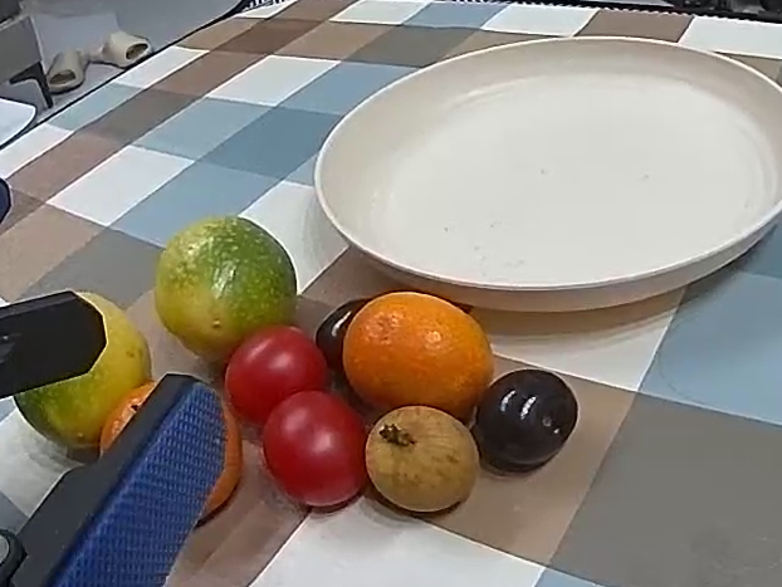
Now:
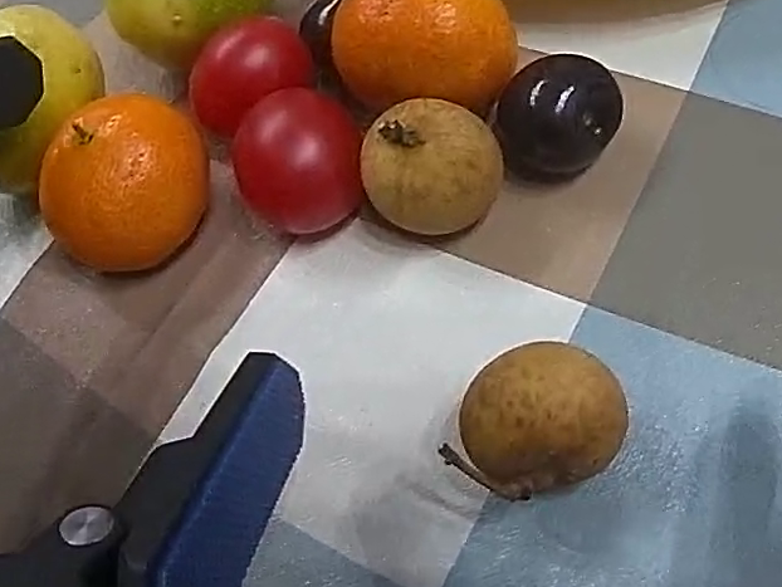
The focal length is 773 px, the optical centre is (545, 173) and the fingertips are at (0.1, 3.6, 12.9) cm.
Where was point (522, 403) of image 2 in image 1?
out of view
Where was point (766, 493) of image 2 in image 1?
out of view
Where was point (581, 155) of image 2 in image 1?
[543, 450]
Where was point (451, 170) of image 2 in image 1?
[436, 464]
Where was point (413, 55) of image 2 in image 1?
[407, 373]
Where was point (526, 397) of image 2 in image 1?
out of view
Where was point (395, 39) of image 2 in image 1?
[393, 359]
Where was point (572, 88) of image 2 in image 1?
[535, 398]
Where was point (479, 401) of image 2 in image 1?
out of view
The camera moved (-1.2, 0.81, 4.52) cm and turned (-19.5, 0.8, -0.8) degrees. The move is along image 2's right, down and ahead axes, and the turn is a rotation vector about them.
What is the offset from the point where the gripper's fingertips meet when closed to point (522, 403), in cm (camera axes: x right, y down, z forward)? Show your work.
Same point in image 1: out of view, so can't triangulate
Depth ≈ 11.9 cm
Right of the camera ≈ -0.4 cm
Down from the camera ≈ 3.7 cm
From the fingertips = (right, down, depth) - fingertips = (-0.4, 3.7, 11.9) - (0.1, 3.6, 12.9) = (-0.5, 0.1, -1.0) cm
If I closed now, would that point be between the fingertips? yes
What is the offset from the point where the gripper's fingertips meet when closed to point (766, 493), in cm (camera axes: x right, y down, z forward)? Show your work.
Same point in image 1: out of view, so can't triangulate
Depth ≈ 13.0 cm
Right of the camera ≈ 4.1 cm
Down from the camera ≈ 5.9 cm
From the fingertips = (right, down, depth) - fingertips = (4.1, 5.9, 13.0) - (0.1, 3.6, 12.9) = (4.0, 2.3, 0.1) cm
If I closed now, would that point be between the fingertips? no
